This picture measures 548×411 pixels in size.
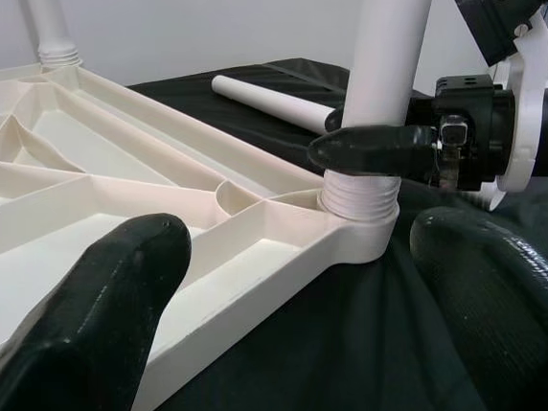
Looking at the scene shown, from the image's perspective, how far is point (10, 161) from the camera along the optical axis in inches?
11.16

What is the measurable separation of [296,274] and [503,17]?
0.159 metres

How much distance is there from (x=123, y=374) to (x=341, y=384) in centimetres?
12.1

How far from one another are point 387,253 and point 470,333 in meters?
0.161

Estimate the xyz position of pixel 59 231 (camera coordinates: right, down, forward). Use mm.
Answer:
(-127, 15, 227)

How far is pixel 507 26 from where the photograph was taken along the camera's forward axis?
187 mm

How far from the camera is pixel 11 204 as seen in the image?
8.23 inches

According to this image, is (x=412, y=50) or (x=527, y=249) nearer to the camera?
(x=527, y=249)

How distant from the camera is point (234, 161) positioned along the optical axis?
0.301 m

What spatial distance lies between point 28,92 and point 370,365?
0.404 meters

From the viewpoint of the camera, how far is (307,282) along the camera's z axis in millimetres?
212

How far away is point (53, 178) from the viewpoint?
242 mm

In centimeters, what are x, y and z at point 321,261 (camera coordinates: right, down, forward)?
(2.6, 3.1, 21.5)

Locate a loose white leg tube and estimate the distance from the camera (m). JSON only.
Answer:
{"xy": [273, 102], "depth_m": 0.446}

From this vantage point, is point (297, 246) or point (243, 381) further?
point (297, 246)

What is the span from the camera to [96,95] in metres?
0.431

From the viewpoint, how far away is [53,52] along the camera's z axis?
17.31 inches

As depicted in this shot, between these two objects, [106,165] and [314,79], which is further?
[314,79]
